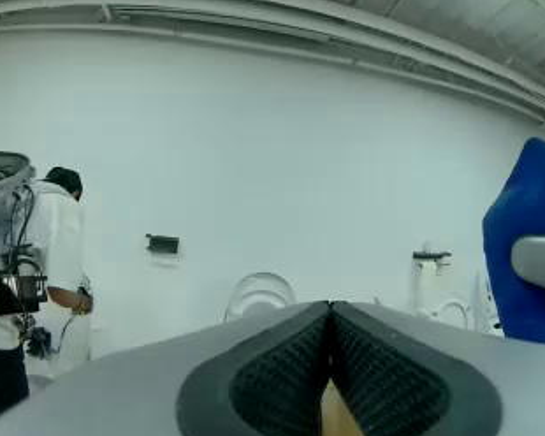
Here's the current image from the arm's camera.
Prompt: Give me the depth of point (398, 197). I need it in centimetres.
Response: 189.9 cm.

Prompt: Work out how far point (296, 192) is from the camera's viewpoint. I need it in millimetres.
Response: 1833 mm.

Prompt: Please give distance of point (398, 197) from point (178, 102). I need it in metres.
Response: 1.814 m.

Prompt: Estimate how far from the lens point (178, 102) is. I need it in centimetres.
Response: 182.1 cm.

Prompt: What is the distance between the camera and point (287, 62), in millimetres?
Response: 1935 mm.

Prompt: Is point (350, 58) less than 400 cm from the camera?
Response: Yes.

